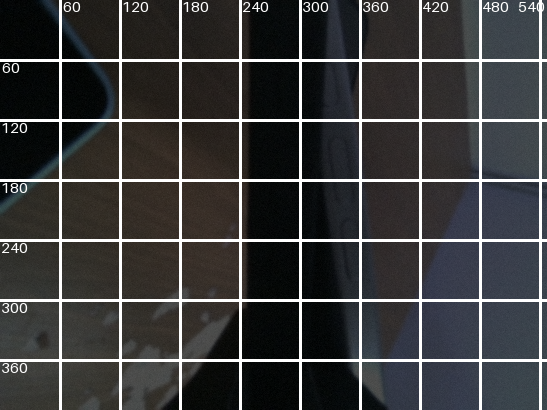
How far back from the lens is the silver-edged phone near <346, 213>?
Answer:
2.6 inches
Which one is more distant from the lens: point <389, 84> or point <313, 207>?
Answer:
Point <389, 84>
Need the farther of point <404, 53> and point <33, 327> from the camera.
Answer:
Point <404, 53>
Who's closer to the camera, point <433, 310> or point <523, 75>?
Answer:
Point <523, 75>
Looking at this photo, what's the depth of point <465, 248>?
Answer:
31.3 inches
